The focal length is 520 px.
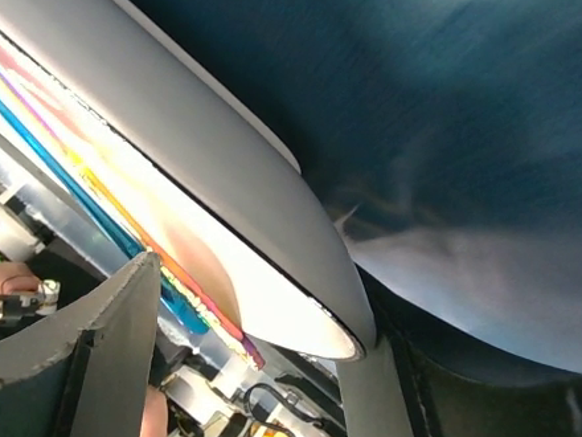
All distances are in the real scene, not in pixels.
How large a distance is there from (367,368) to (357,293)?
1.6cm

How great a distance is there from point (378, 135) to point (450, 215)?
0.080 feet

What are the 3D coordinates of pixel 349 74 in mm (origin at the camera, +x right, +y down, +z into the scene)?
(11, -27, 99)

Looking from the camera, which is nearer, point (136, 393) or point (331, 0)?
point (331, 0)

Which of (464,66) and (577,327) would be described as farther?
(577,327)

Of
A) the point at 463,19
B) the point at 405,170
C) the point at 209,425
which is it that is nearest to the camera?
the point at 463,19

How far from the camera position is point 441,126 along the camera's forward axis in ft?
0.312

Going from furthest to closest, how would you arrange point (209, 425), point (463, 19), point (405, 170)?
point (209, 425) > point (405, 170) > point (463, 19)

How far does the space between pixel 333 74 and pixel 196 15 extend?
1.42 inches

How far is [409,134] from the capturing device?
102 mm

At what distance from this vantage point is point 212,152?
85 mm

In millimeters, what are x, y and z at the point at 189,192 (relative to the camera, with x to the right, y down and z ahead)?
(-17, -4, 84)

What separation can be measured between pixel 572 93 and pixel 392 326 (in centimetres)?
4.6

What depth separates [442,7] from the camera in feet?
0.248

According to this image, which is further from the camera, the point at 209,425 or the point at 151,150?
the point at 209,425

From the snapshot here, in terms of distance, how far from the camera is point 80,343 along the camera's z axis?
0.082 metres

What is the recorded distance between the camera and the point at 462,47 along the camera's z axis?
79 mm

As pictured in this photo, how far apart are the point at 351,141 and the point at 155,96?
1.94 inches

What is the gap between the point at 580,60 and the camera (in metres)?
0.070

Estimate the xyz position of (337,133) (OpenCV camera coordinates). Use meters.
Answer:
(0.010, -0.019, 0.117)

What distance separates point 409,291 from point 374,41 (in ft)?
0.297

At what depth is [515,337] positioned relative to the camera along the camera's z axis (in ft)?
0.462

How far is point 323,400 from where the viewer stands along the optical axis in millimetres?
400
